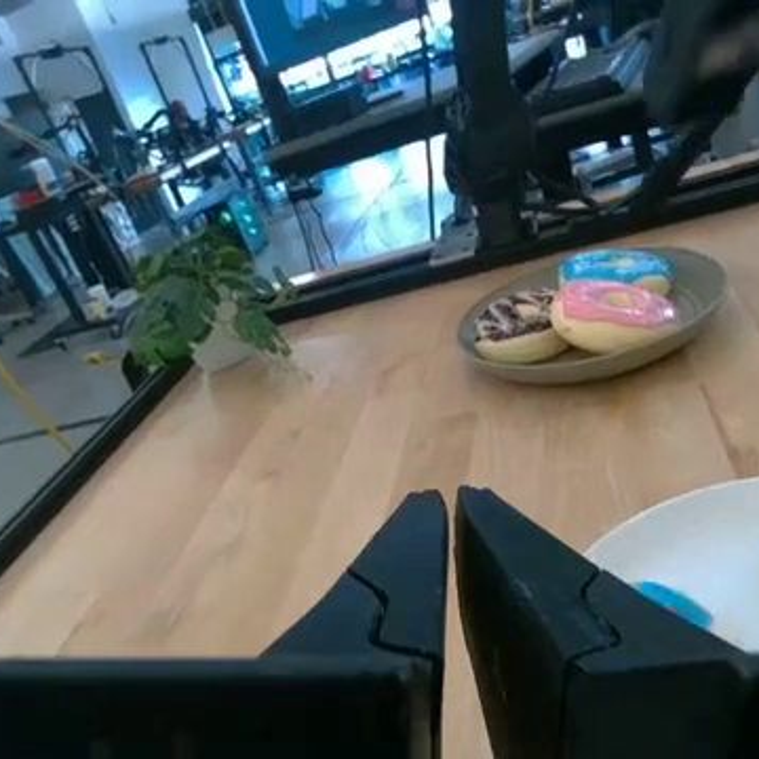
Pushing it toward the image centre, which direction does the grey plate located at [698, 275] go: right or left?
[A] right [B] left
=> [B]
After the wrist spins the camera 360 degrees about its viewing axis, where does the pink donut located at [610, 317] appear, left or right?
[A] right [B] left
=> [A]
